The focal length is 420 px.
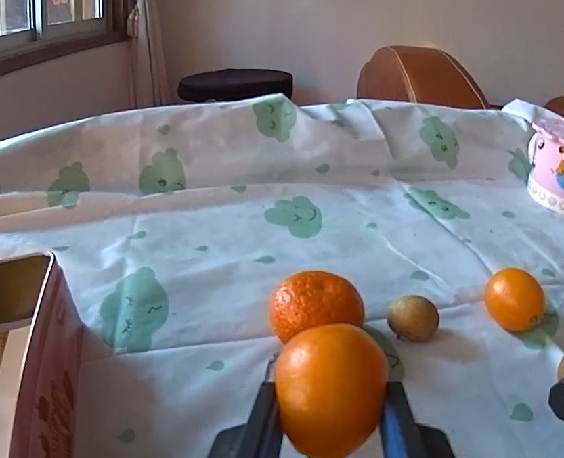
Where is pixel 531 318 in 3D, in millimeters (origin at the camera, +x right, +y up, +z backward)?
(140, -47, -198)

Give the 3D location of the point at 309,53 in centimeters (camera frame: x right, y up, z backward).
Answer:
(14.0, 105.2, -231.7)

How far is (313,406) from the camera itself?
0.10 m

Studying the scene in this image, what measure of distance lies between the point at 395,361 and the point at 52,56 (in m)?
1.84

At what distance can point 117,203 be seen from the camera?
0.34m

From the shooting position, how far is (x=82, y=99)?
1.75 m

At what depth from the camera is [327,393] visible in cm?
9.8

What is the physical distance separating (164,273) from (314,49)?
2336 mm

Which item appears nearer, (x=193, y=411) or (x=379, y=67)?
(x=193, y=411)

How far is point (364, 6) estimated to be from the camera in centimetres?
215.1

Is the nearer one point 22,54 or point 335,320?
point 335,320

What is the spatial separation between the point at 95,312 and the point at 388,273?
0.19 metres

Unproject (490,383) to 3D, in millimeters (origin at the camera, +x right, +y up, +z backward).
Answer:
(104, -75, -177)

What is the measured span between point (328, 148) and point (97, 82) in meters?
1.88

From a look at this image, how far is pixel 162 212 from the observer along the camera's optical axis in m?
0.34

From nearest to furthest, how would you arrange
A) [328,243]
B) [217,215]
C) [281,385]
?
1. [281,385]
2. [328,243]
3. [217,215]

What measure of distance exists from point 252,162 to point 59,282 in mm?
229

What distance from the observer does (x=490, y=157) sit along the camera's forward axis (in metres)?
0.43

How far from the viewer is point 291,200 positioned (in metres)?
0.35

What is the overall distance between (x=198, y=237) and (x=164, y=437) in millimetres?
167

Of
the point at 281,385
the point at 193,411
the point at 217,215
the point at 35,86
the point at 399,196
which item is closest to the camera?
the point at 281,385

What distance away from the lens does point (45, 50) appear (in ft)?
4.66

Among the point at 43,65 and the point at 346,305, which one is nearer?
the point at 346,305
